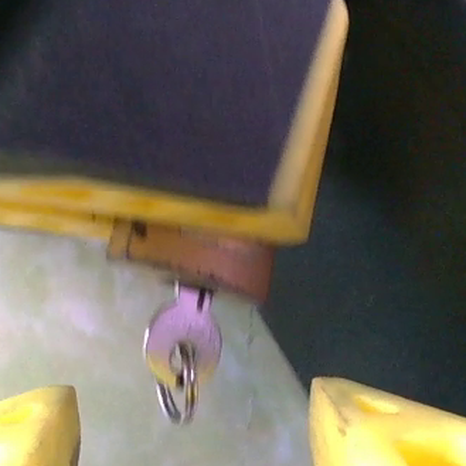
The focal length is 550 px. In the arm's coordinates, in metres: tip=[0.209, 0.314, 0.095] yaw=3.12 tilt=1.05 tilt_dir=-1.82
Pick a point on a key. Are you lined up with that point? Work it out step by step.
Key: at (184, 340)
Going straight down, the gripper lands at: (194, 408)
Error right in the picture: about -0.003 m
Error up in the picture: about 0.009 m
Picture right, in the arm's axes = (cos(yaw), sin(yaw)) = (cos(3.12), sin(3.12)) = (-1.000, 0.022)
Picture up, in the arm's axes = (-sin(yaw), cos(yaw)) = (-0.022, -1.000)
Move = error right * picture right + error up * picture up = -0.003 * (-1.000, 0.022) + 0.009 * (-0.022, -1.000) = (0.003, -0.009) m
Goal = tip + move = (0.209, 0.314) + (0.003, -0.009) = (0.212, 0.305) m
Length of the move = sqrt(0.003^2 + (-0.009)^2) = 0.009 m
Lined up (within 0.02 m)? 0.009 < 0.02, so yes
